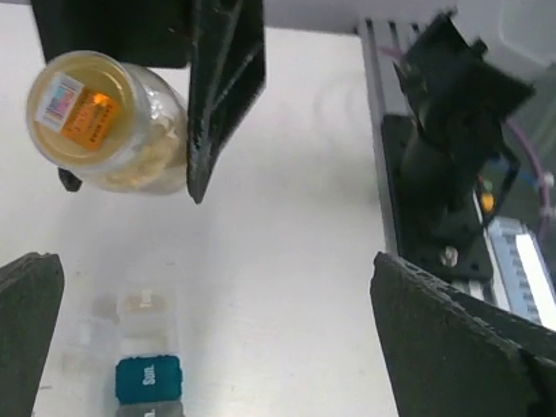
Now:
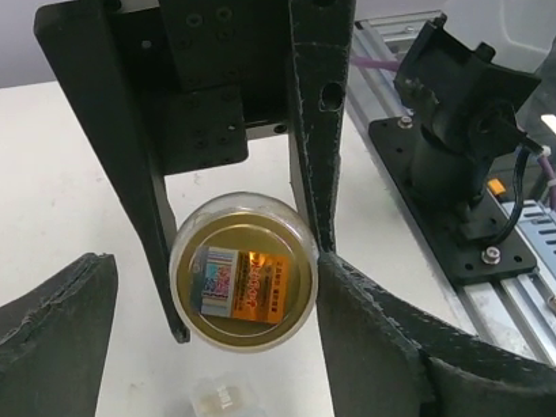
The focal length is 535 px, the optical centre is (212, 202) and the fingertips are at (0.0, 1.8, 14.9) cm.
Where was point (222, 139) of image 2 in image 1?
[164, 39]
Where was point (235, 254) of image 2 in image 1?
[80, 87]
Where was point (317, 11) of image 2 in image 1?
out of view
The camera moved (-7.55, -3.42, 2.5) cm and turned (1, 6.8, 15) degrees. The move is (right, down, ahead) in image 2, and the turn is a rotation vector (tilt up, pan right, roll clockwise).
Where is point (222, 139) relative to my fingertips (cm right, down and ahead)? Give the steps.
Match in image 1: (164, 39)
Lens distortion: small
Without the rotation = (164, 39) rotated by (-1, -6.8, -15) degrees = (60, 72)
Shift in x = 60 - 222 = -162 px
Pixels from centre = 60 - 212 = -152 px
Depth = (focal length * move right - pixels from centre * move ahead) / shift = (535 * (-7.55) - (-152) * 2.5) / (-162) = (-4039.25 - (-380)) / (-162) = -3659.25 / (-162) = 22.6 cm
Right of the camera = (x - centre x) * depth / focal length = (222 - 212) * 22.6 / 535 = 0.4 cm
Down from the camera = (y - centre y) * depth / focal length = (139 - 202) * 22.6 / 535 = -2.7 cm
From the fingertips = (right, down, depth) - fingertips = (0.4, -2.7, 22.6) - (0.0, 1.8, 14.9) = (0.4, -4.5, 7.7) cm
Is that point where the fingertips would close? no
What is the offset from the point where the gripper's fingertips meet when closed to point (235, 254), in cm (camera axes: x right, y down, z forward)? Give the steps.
Match in image 1: (80, 87)
Lens distortion: small
Without the rotation = (80, 87) rotated by (-1, -6.8, -15) degrees = (-14, 140)
Shift in x = -14 - 235 = -249 px
Pixels from centre = -14 - 212 = -226 px
Depth = (focal length * move right - pixels from centre * move ahead) / shift = (535 * (-7.55) - (-226) * 2.5) / (-249) = (-4039.25 - (-565)) / (-249) = -3474.25 / (-249) = 14.0 cm
Right of the camera = (x - centre x) * depth / focal length = (235 - 212) * 14.0 / 535 = 0.6 cm
Down from the camera = (y - centre y) * depth / focal length = (254 - 202) * 14.0 / 535 = 1.4 cm
From the fingertips = (right, down, depth) - fingertips = (0.6, 1.4, 14.0) - (0.0, 1.8, 14.9) = (0.6, -0.4, -0.9) cm
Is that point where the fingertips would close? yes
